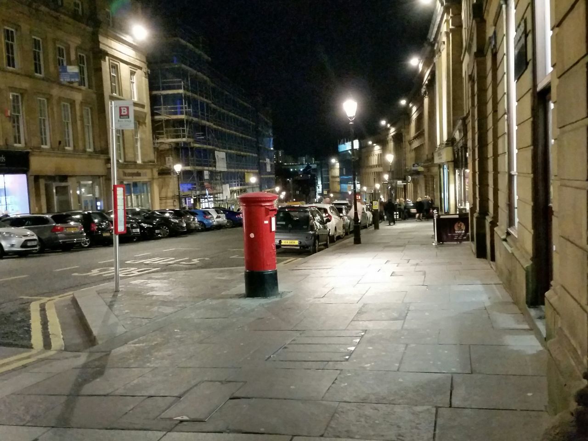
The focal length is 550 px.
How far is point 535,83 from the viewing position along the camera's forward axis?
19.9 ft

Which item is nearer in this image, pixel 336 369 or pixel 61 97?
pixel 336 369

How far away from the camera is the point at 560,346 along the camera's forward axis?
3.90 m

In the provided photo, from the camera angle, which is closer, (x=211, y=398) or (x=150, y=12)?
(x=211, y=398)

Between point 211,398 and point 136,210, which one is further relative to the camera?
point 136,210

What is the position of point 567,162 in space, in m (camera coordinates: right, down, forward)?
(1.85, -0.39, 3.75)

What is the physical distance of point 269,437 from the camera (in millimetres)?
4199

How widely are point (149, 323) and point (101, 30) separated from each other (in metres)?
37.0

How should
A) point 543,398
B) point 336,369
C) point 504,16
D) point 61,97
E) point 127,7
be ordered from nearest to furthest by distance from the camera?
point 543,398
point 336,369
point 504,16
point 61,97
point 127,7

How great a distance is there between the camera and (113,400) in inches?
206

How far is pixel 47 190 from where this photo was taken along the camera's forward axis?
1366 inches

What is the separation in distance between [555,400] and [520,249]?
375cm

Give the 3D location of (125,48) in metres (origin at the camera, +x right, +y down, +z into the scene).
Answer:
(-13.29, -13.58, 43.72)

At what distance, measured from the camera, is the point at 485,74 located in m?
12.1

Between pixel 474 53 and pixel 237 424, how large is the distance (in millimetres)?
10667

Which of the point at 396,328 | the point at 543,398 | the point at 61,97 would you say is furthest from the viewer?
the point at 61,97

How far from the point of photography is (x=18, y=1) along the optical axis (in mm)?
31953

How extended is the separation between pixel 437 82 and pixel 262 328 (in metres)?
31.4

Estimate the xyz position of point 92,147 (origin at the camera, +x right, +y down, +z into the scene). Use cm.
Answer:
(-1437, -518, 3944)

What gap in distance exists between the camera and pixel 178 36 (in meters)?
53.7

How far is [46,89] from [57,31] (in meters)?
4.15

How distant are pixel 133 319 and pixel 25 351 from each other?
1.66m

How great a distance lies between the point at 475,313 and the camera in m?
7.43
